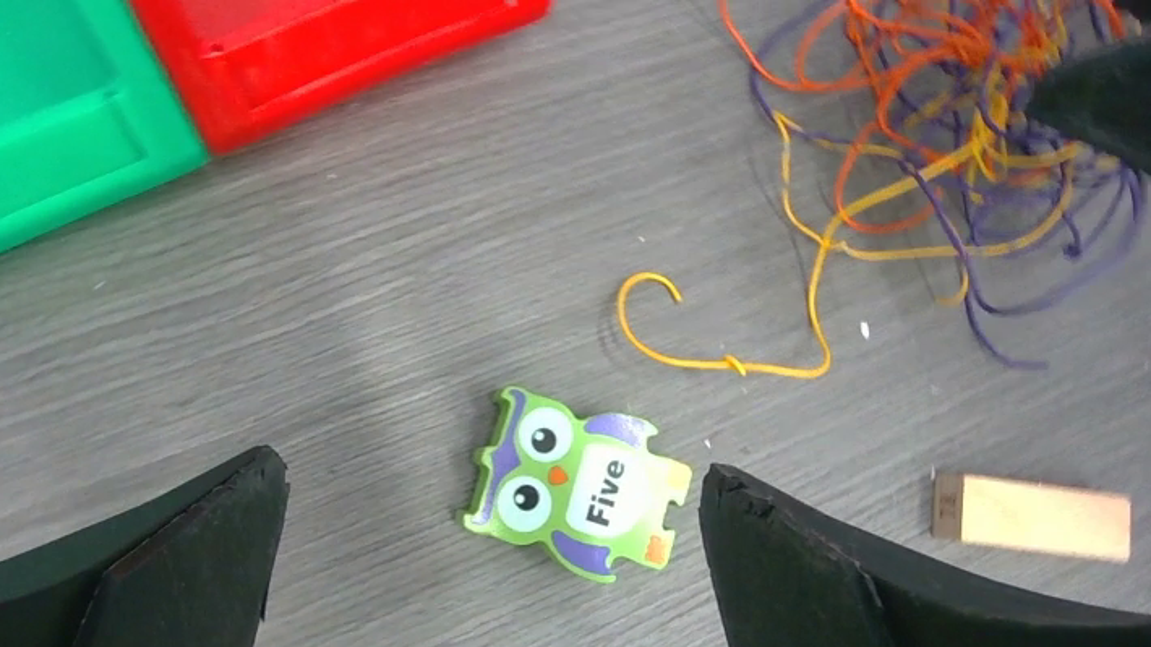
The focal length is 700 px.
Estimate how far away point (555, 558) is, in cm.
24.0
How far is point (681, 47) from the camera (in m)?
0.269
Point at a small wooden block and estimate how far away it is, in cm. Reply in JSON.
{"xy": [1030, 516], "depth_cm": 26.0}
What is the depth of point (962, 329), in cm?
28.0
